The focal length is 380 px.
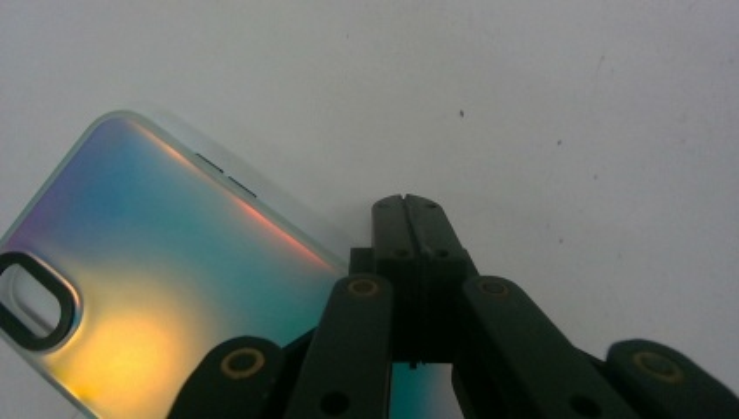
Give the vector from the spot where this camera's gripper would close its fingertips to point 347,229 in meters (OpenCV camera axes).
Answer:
(-0.015, 0.000, 0.003)

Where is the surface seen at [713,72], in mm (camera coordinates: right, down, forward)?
(106, -42, 116)

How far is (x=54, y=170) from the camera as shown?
4.83 inches

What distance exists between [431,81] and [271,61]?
2.06 inches

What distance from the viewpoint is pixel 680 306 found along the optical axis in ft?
0.35

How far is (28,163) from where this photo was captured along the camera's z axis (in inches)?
4.87

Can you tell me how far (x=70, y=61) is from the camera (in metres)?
0.13

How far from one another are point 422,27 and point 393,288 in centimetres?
9.1

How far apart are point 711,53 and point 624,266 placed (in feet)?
0.24

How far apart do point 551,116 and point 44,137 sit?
0.539 ft

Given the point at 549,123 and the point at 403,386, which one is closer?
the point at 403,386

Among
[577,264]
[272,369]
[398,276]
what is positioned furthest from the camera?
[577,264]

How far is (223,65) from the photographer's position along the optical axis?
12.4 centimetres

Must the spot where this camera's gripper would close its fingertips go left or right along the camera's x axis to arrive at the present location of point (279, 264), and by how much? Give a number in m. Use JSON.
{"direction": "left", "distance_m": 0.036}

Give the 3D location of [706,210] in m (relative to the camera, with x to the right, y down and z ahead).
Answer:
(0.100, 0.000, 0.111)

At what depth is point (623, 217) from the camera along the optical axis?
0.367 feet

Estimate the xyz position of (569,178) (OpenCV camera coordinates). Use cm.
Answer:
(6.0, -0.9, 11.4)

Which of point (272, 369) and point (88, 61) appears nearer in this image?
point (272, 369)

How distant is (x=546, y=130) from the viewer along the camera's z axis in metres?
0.12

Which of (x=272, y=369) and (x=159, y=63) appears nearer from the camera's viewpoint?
(x=272, y=369)

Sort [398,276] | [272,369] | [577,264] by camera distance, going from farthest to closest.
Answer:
[577,264]
[398,276]
[272,369]

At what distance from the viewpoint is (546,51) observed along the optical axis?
0.391 ft

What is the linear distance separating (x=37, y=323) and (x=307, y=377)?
117 millimetres

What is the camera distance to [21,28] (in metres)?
0.13

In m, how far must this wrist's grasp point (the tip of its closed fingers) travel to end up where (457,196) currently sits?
0.02

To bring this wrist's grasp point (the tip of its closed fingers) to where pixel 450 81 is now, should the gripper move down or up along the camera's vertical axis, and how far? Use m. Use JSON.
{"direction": "up", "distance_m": 0.047}

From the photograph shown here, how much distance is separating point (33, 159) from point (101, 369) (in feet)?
0.23
